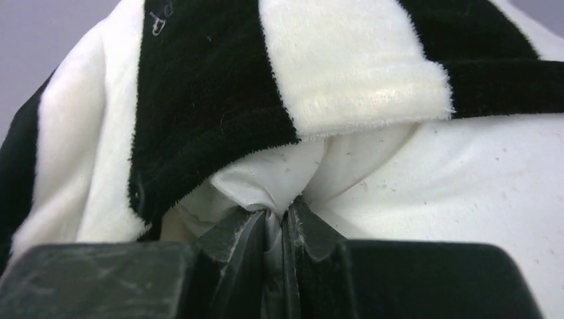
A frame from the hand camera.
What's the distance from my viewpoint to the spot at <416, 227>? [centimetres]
12.6cm
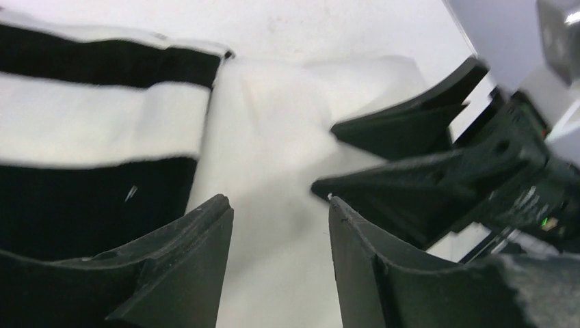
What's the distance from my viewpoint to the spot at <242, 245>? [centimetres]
21.6cm
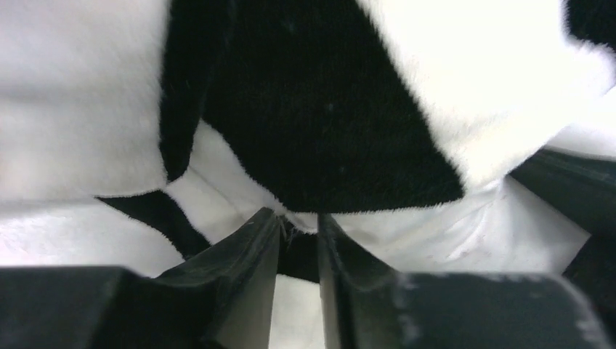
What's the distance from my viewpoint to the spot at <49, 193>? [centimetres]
12.4cm
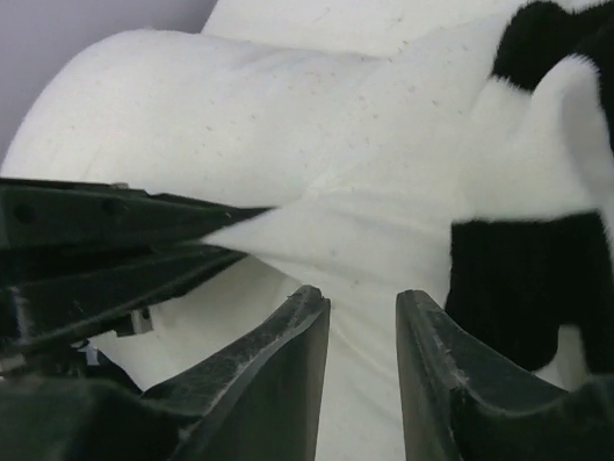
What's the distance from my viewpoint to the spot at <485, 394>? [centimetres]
6.8cm
